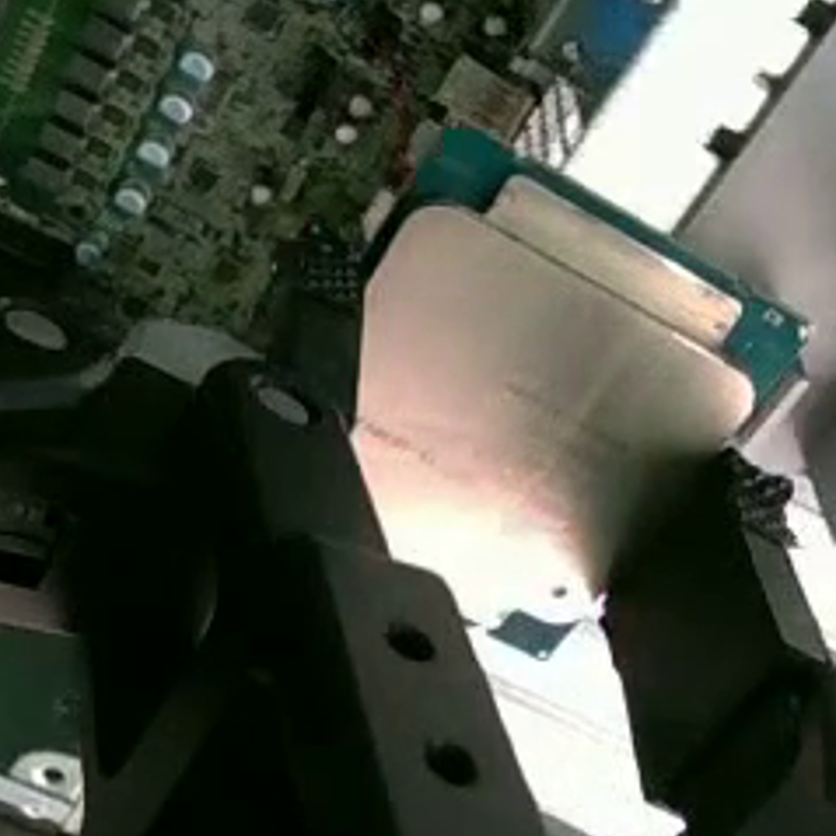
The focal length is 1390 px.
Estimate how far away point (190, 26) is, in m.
0.345
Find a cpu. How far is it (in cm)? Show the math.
Position in the image: (564, 397)
Edge pixels: (360, 304), (673, 490)
Size in pixels = sqrt((673 - 360)^2 + (490 - 304)^2) = 364 px
True size ≈ 4.0 cm
Distance = focal length * true size / size in pixels = 1390 * 4.0 / 364 = 15.3 cm
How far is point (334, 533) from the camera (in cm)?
9.8
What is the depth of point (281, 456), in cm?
10.5
